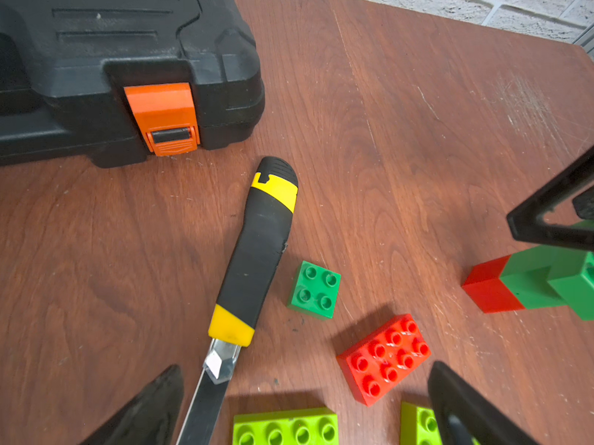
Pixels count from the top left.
wrist image vertical delta from the gripper axis to the lime brick @ [300, 427] ... 7.6 cm down
sideways move to the lime brick @ [300, 427] ... 0.5 cm left
fingertip approach offset of the yellow-black utility knife @ [260, 246] ... 9.7 cm
gripper lateral delta to the small green square @ [315, 292] ... 0.4 cm right
fingertip plane to the lime brick @ [300, 427] ... 2.0 cm
